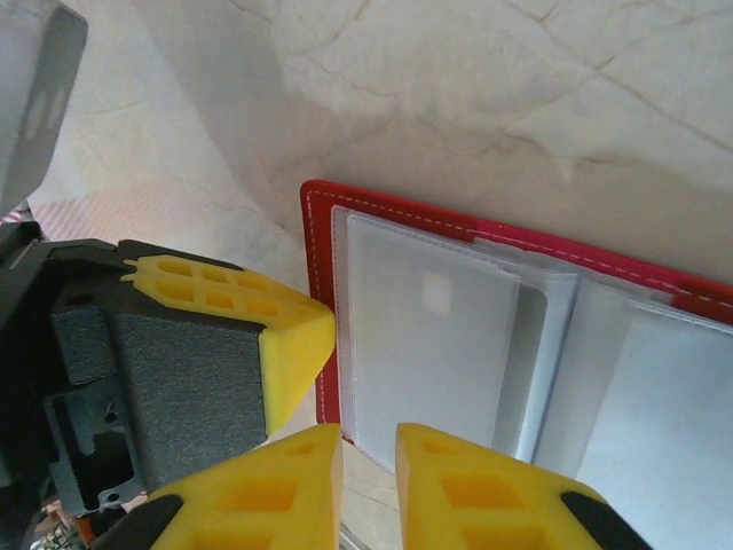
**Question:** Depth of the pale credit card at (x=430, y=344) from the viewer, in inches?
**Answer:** It's about 5.0 inches away.

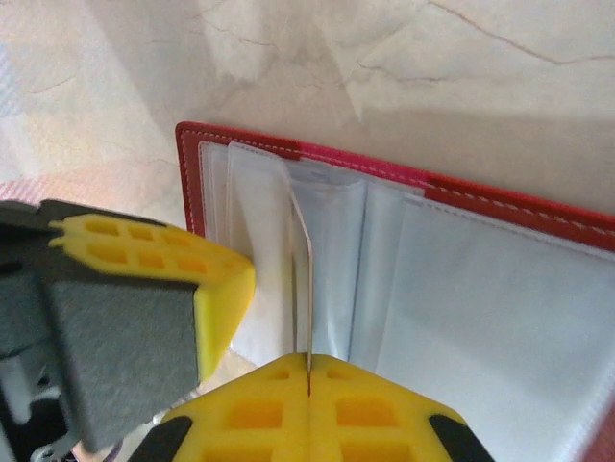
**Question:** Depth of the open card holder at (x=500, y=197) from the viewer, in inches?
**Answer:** It's about 3.3 inches away.

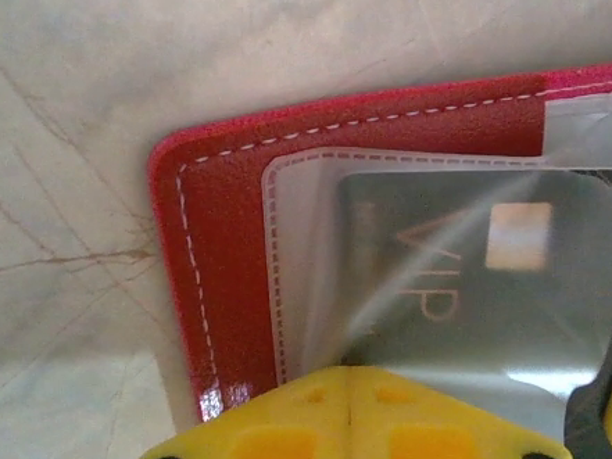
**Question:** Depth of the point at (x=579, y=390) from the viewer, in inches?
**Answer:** It's about 3.4 inches away.

